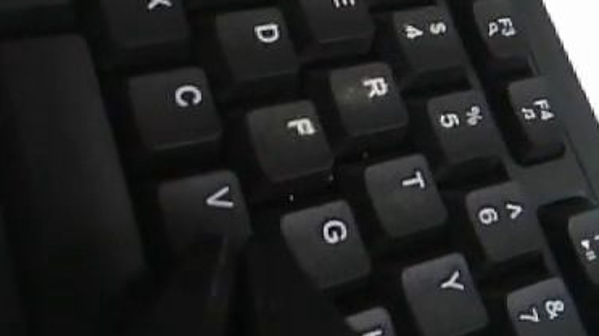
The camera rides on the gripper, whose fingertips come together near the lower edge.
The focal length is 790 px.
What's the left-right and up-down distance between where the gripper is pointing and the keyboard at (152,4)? left by 0.014 metres, up by 0.042 metres
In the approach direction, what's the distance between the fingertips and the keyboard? 0.036 metres
